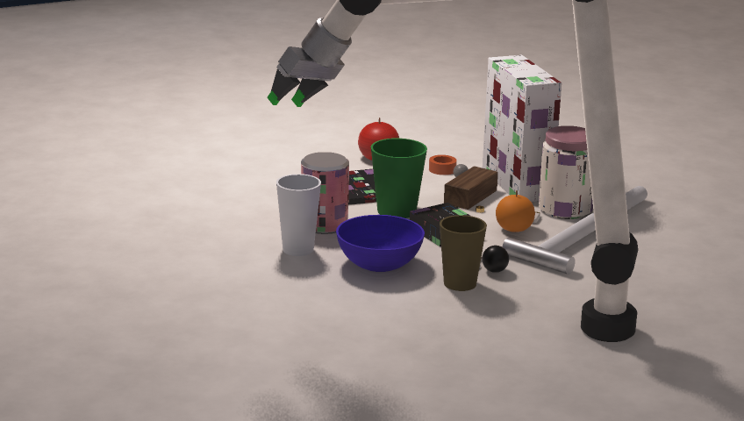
How much more remote from the camera is the block at (470, 187) than the spot at pixel (604, 296)? (in m) Answer in JSON.
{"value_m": 0.42}
I need the actual distance from the box at (518, 122) to the block at (470, 187), not the on-screen one. (in m) Answer in JSON.
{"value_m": 0.13}
Is the gap between the camera and the box at (518, 122) smaller than 6 m? Answer in JSON.
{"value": true}
Distance of the spot at pixel (55, 205) relative to the can at (330, 188)? (in m) Answer in JSON.
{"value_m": 0.45}
